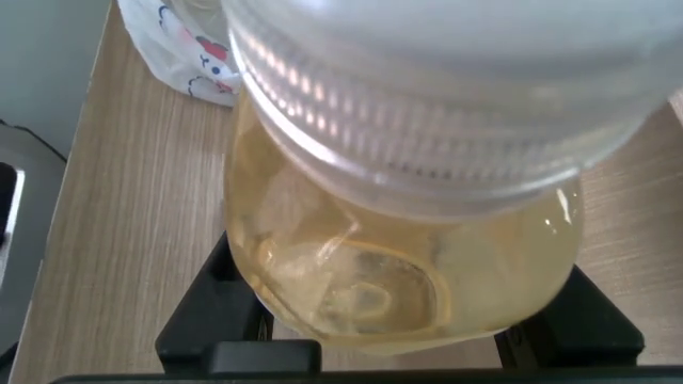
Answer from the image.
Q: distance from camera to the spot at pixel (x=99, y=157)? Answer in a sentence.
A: It's roughly 24.8 cm from the lens.
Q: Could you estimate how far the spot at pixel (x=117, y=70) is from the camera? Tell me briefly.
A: 27.9 cm from the camera.
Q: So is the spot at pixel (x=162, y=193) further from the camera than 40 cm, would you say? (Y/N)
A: N
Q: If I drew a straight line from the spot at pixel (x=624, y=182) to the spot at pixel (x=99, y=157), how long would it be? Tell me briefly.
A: Somewhere around 39.1 cm.
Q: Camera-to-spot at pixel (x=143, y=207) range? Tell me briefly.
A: 25.0 cm or so.
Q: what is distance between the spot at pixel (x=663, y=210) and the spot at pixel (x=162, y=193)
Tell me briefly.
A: Looks like 37.3 cm.
